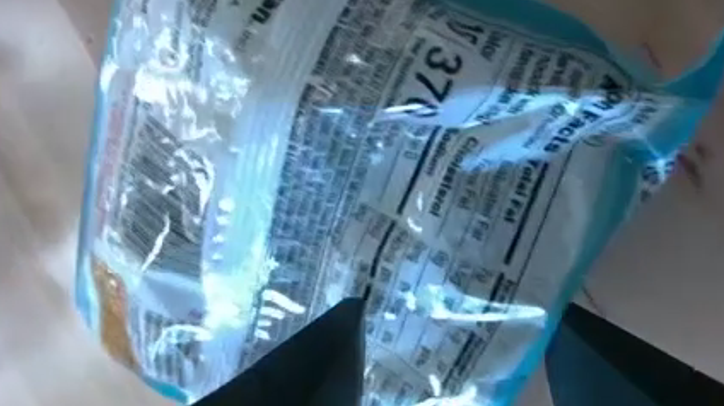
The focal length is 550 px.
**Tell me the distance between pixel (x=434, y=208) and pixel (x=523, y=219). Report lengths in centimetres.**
That's roughly 1.5 cm.

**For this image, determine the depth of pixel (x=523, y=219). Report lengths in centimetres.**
Around 9.1 cm.

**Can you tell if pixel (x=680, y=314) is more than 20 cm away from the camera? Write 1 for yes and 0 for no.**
0

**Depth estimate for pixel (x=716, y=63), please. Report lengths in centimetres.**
The depth is 9.7 cm.

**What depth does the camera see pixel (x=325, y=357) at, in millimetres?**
I'd estimate 77 mm.

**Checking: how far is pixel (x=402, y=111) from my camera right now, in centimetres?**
Depth: 9.1 cm.

